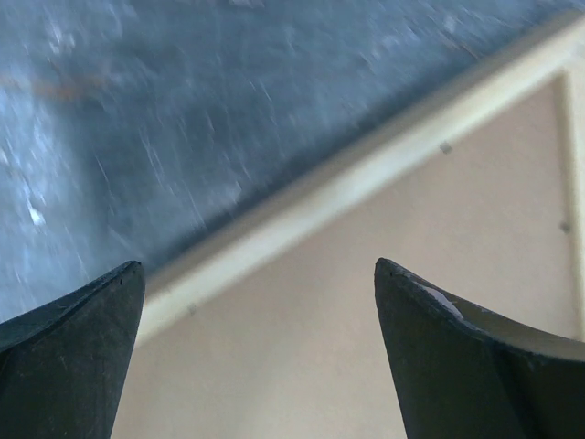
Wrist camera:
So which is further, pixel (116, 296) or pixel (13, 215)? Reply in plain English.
Pixel (13, 215), by depth.
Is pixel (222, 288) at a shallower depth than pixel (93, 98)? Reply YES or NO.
NO
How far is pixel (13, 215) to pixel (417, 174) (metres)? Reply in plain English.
About 0.171 m.
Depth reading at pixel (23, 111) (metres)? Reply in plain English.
Estimated at 0.125 m.
